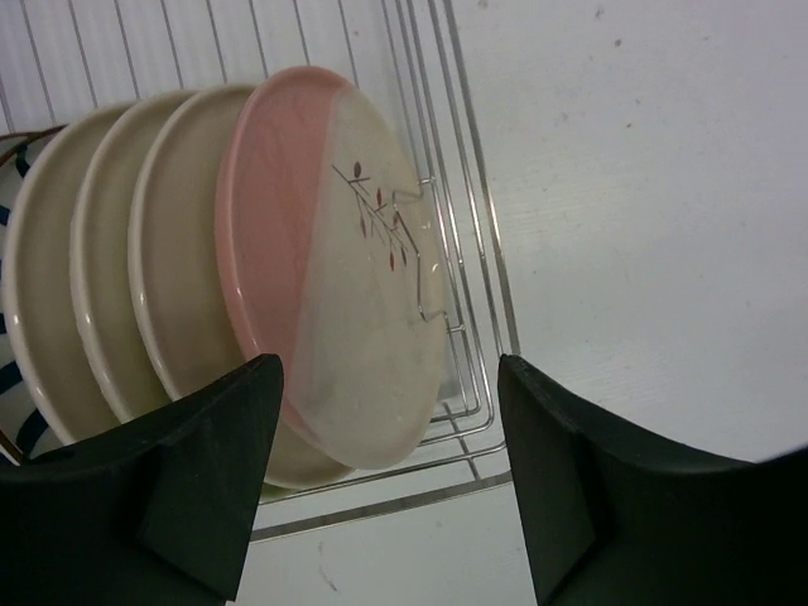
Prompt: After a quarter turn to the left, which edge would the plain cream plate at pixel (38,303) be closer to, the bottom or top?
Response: bottom

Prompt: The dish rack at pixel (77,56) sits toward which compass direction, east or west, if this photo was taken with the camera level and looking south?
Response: east

